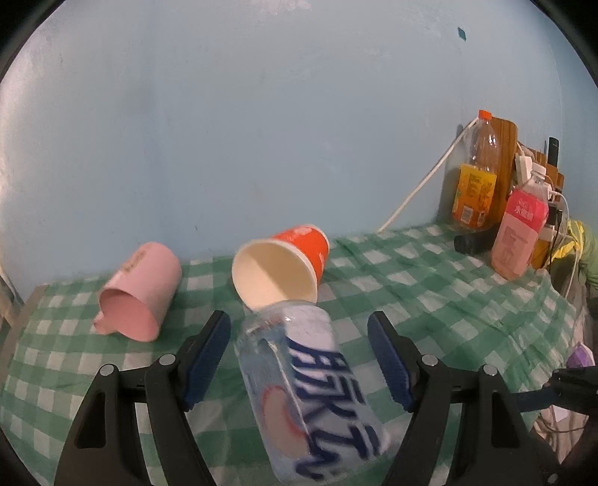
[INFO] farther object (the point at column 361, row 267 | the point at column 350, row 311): the point at column 361, row 267
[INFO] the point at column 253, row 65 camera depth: 8.5 inches
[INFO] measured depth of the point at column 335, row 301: 10.0 inches
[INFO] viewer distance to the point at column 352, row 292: 10.5 inches
